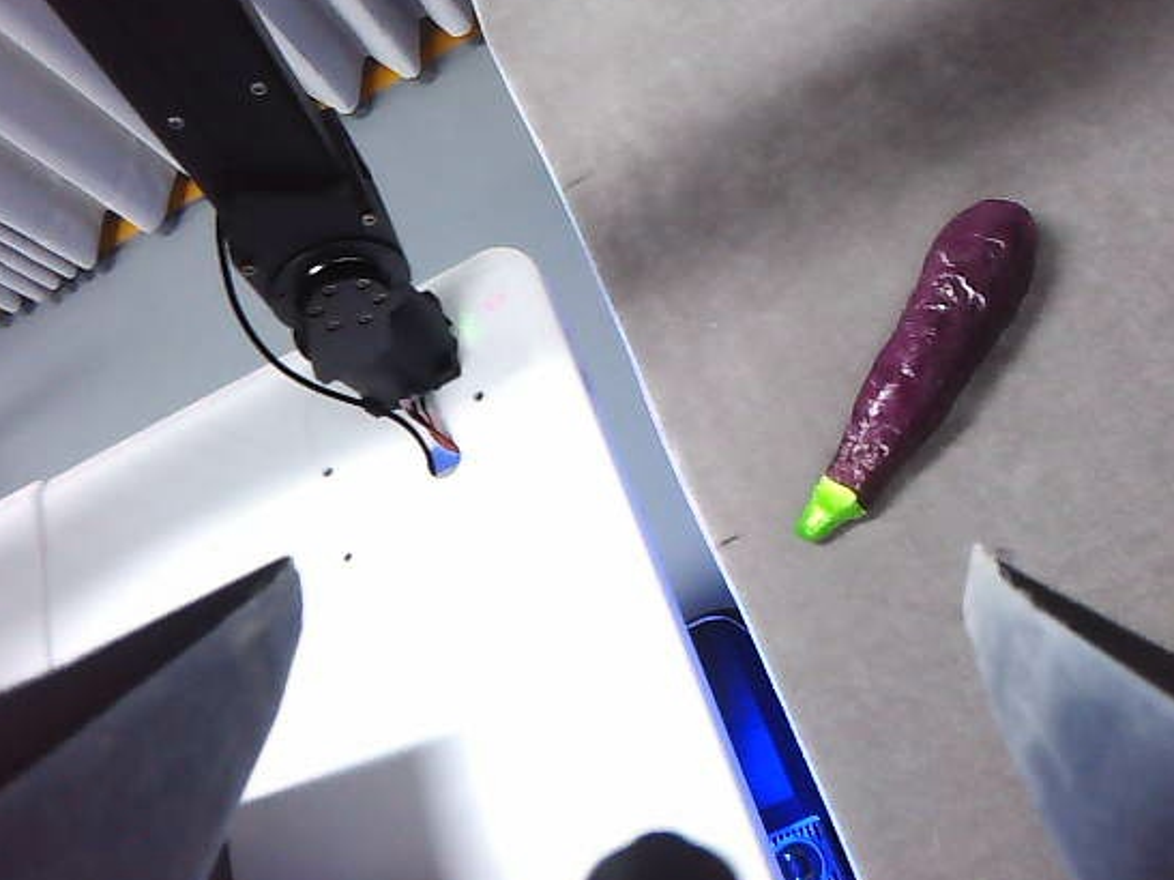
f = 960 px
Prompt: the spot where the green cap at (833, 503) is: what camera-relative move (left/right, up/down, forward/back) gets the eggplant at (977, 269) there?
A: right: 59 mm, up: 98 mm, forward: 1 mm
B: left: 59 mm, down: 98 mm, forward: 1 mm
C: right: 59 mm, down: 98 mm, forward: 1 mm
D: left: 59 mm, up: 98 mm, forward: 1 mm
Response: B

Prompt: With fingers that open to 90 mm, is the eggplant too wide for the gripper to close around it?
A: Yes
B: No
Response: B

